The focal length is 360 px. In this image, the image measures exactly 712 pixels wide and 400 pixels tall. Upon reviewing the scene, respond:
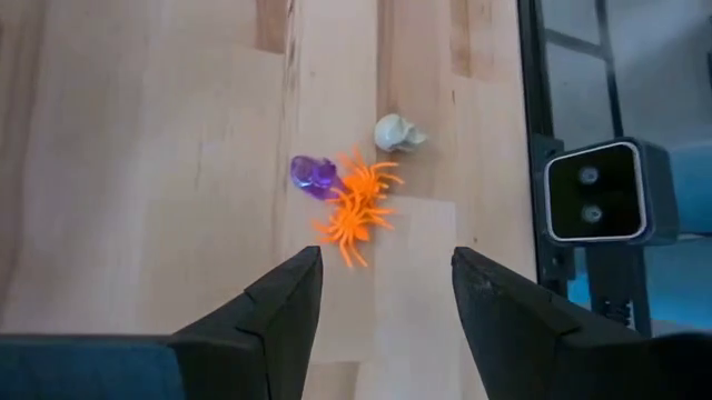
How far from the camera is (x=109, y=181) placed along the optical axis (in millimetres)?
121

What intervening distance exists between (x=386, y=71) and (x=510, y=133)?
0.079 metres

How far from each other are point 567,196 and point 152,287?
0.604 ft

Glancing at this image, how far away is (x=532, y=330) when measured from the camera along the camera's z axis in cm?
6.6

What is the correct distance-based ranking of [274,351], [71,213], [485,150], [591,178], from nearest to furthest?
[274,351]
[71,213]
[591,178]
[485,150]

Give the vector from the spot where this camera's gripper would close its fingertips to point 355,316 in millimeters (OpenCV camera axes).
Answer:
(-11, 27, 39)

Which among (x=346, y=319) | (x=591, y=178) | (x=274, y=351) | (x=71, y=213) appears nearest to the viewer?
(x=274, y=351)

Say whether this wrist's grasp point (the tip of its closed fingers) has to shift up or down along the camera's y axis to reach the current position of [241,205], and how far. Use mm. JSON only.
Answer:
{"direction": "up", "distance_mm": 18}

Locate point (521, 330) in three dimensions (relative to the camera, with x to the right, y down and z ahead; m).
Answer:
(0.032, 0.025, 0.070)

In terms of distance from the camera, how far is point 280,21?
0.509 ft

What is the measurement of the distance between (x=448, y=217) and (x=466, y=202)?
0.54 inches

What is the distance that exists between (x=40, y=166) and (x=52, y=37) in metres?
0.045

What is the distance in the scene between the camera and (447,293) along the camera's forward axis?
6.58 inches

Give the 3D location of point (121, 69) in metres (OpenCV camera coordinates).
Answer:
(-0.085, -0.048, 0.128)

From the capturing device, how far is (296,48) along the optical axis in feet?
0.513

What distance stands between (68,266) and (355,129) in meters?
0.116

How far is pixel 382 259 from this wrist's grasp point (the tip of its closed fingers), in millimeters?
48

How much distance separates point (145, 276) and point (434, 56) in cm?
16.4

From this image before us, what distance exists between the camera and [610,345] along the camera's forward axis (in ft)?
0.172

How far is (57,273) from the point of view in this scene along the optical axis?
0.112 metres

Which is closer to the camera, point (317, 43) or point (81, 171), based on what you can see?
point (81, 171)

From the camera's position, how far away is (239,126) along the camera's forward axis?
142 millimetres

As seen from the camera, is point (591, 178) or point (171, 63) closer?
point (171, 63)

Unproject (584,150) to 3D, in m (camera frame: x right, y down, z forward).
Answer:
(0.108, -0.025, 0.171)

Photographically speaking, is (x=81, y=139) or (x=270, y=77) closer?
(x=81, y=139)

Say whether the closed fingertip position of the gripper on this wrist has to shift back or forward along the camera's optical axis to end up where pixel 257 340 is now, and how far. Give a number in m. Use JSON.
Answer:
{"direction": "back", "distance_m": 0.053}

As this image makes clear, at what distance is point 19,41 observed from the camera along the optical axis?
11.8cm
